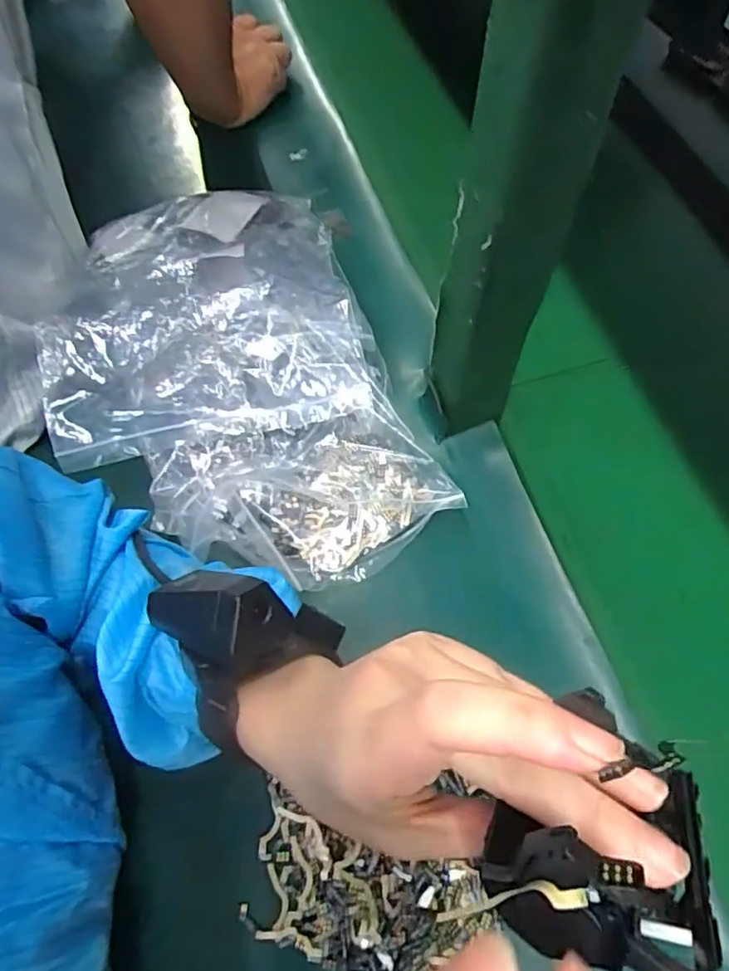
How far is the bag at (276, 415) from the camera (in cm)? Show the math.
Opposite edges: (127, 216), (315, 590)
Physical span ≈ 32.3 cm
Span in the image = √((315 − 127)² + (590 − 216)²) = 419 px
Focal length ≈ 600 px
Depth = focal length × physical span ÷ span in the image = 600 × 32.3 ÷ 419 = 46.3 cm
